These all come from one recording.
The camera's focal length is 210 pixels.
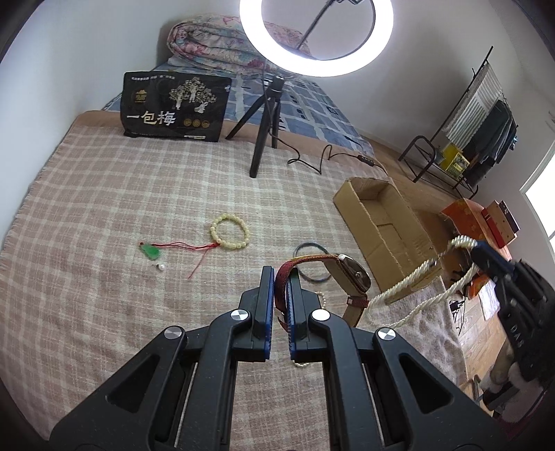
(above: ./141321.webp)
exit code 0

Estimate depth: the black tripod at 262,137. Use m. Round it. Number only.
0.39

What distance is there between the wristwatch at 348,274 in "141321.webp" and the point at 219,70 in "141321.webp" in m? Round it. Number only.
1.11

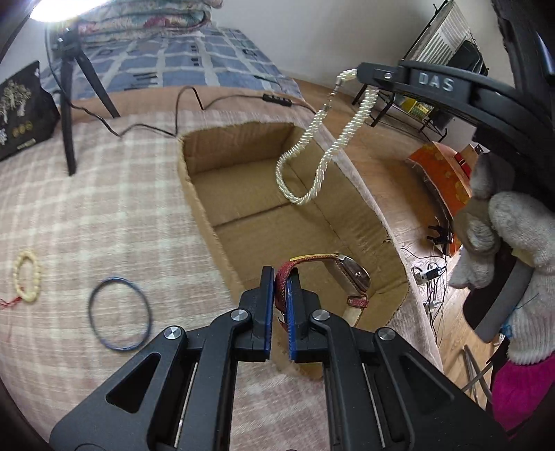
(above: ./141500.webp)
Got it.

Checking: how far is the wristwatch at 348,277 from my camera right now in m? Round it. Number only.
0.12

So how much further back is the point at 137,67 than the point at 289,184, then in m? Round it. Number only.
0.09

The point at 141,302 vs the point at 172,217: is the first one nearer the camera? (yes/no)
yes

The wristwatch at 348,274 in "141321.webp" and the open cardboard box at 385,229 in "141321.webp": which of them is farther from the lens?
open cardboard box

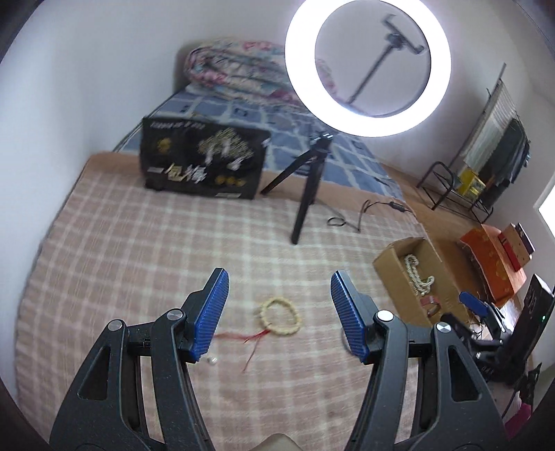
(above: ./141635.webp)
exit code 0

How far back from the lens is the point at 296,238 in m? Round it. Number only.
0.40

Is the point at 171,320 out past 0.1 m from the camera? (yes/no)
no

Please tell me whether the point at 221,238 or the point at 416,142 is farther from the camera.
point at 416,142

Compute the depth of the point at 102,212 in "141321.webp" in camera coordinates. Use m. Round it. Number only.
0.25

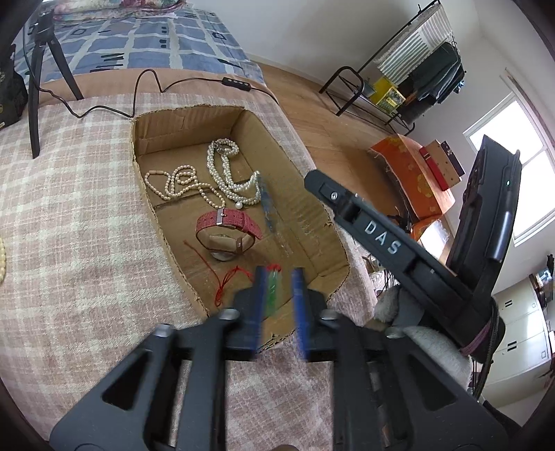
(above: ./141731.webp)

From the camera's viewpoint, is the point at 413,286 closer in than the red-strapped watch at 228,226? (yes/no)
yes

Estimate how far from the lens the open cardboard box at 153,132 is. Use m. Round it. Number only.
0.21

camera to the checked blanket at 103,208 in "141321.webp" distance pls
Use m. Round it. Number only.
0.25

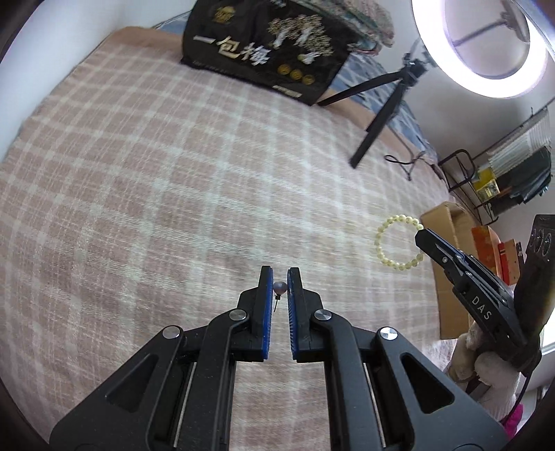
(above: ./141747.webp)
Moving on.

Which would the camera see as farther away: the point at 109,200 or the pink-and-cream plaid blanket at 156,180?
pink-and-cream plaid blanket at 156,180

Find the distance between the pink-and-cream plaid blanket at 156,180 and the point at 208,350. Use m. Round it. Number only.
0.16

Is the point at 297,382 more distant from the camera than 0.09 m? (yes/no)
yes

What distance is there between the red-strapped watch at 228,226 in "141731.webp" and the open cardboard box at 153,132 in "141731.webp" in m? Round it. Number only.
0.15

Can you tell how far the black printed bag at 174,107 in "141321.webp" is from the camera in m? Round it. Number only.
0.36

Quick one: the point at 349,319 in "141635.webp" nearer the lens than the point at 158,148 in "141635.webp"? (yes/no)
yes

